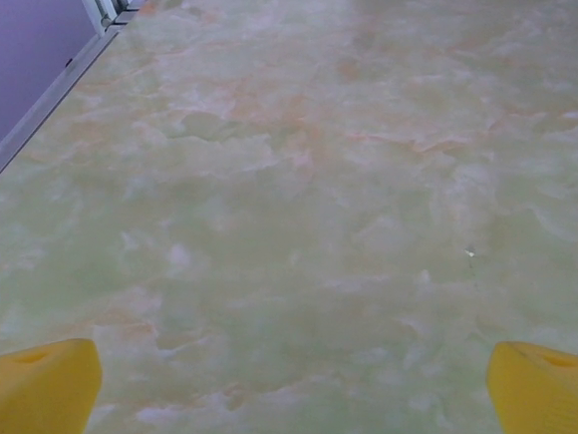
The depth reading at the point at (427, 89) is 26 cm.
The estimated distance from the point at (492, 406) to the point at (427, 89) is 20 cm.
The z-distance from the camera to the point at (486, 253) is 18 cm.
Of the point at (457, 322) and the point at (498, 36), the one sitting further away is the point at (498, 36).
